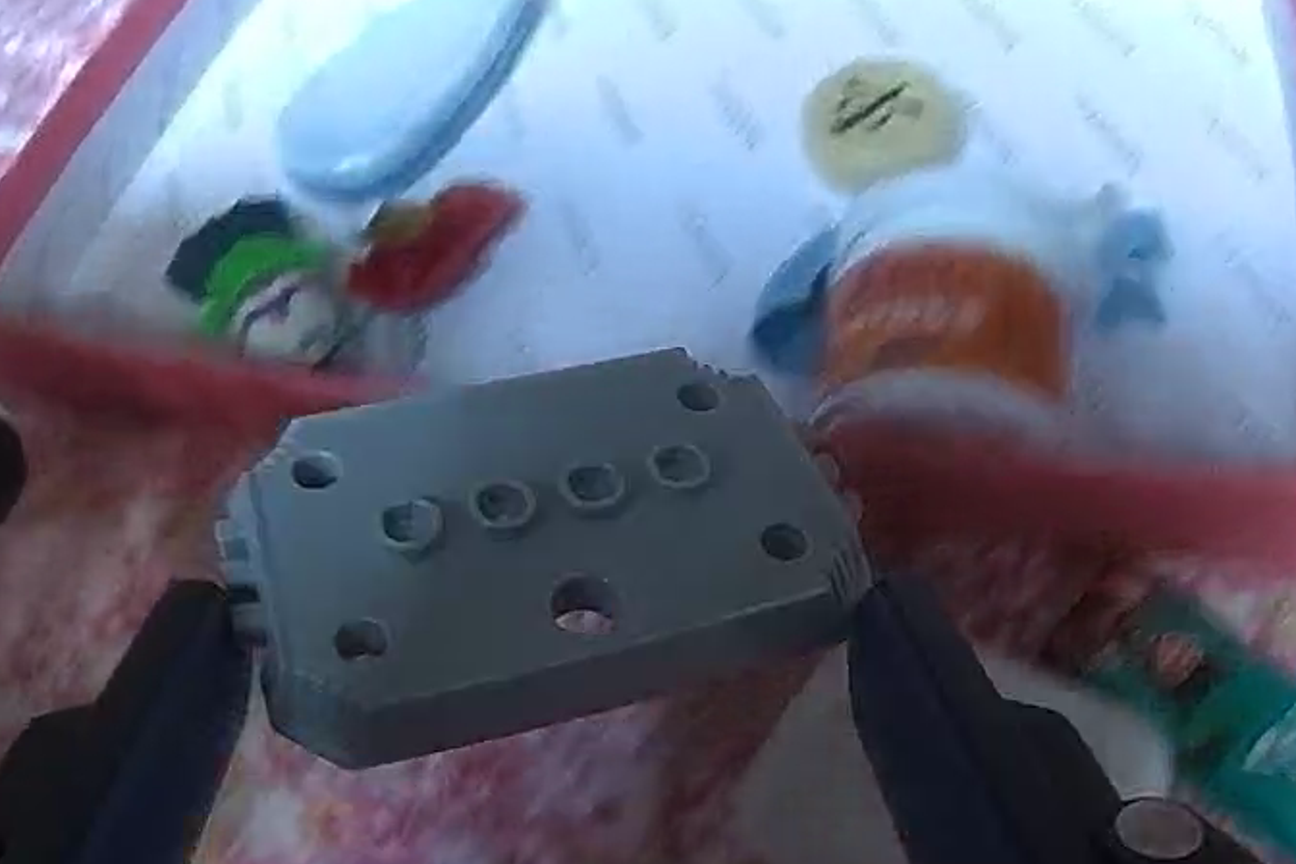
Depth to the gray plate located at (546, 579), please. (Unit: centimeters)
Roughly 11.6 cm.
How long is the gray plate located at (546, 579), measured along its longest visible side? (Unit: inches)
Roughly 2.5 in.
